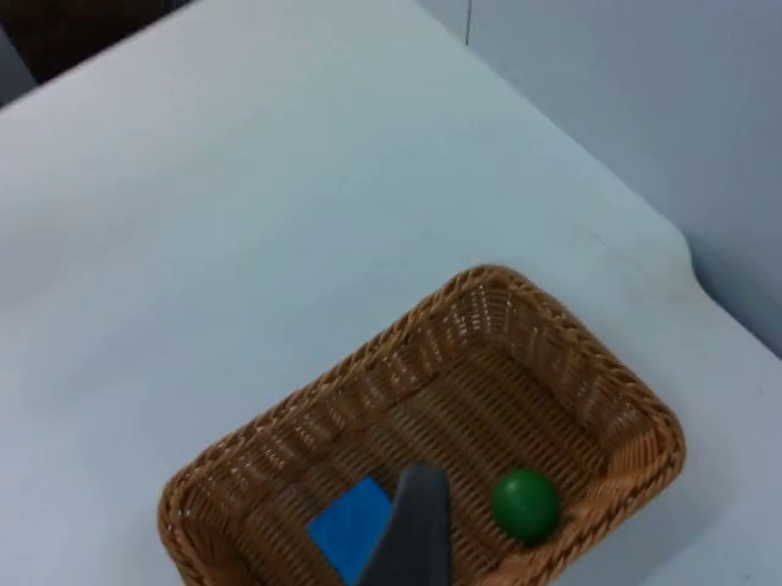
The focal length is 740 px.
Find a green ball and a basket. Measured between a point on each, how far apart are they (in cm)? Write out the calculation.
Green ball: pixel (527, 504), depth ≈ 46.3 cm
Basket: pixel (320, 388), depth ≈ 49.0 cm
Offset across the image ≈ 14.8 cm
Depth offset = 49.0 - 46.3 = 2.7 cm
Total distance = √(offset across the image² + depth offset²) = √(14.8² + 2.7²) = 15.0 cm
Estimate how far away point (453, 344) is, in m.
0.54
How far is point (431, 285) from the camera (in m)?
0.59
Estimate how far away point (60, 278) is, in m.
0.60
